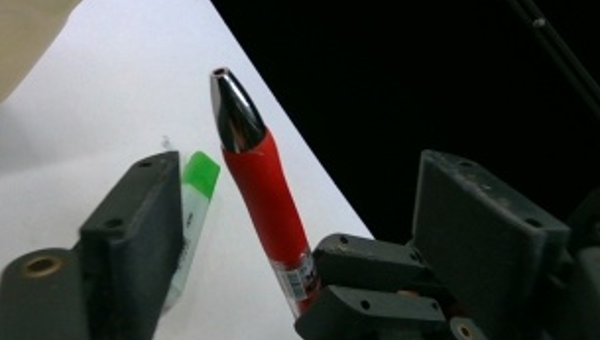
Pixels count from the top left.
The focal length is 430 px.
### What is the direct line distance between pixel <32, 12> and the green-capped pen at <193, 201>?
Around 148 millimetres

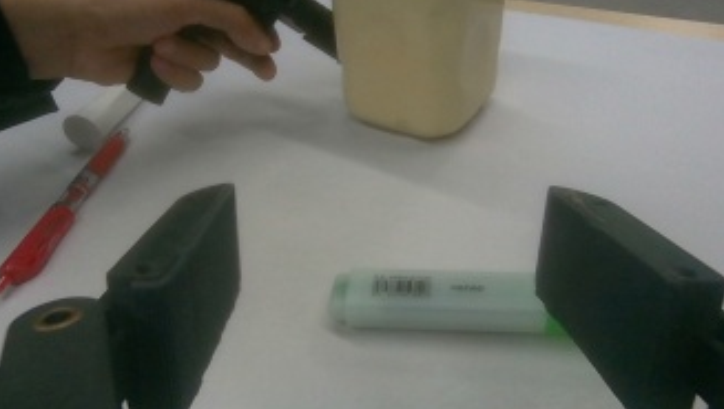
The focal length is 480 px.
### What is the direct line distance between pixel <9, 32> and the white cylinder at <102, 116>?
Around 92 millimetres

